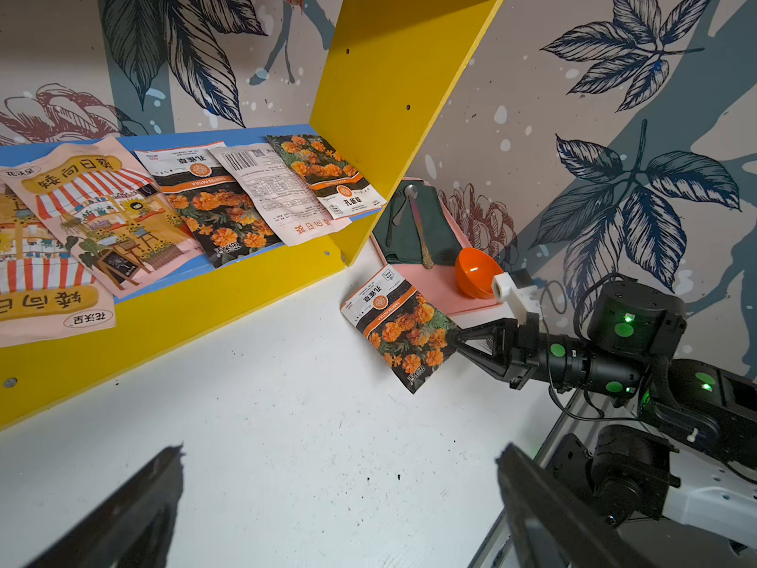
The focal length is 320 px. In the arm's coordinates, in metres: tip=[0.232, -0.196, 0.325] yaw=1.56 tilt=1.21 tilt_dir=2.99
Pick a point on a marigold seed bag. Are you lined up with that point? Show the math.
Marigold seed bag: at (403, 329)
Spot straight below the gripper: (230, 541)
Error right in the image: about 0.192 m
Error up in the image: about 0.236 m
Image right, in the arm's axes = (cos(yaw), sin(yaw)) = (cos(1.56), sin(1.56)) = (0.011, 1.000)
Image up, in the arm's axes = (-sin(yaw), cos(yaw)) = (-1.000, 0.011)
Move = error right * image right + error up * image up = 0.192 * (0.011, 1.000) + 0.236 * (-1.000, 0.011) = (-0.234, 0.195) m
Target = tip + move = (0.232, -0.196) + (-0.234, 0.195) = (-0.002, -0.001) m
Distance to move = sqrt((-0.234)^2 + 0.195^2) = 0.305 m
Lined up (within 0.02 m)? 0.305 >= 0.02, so no
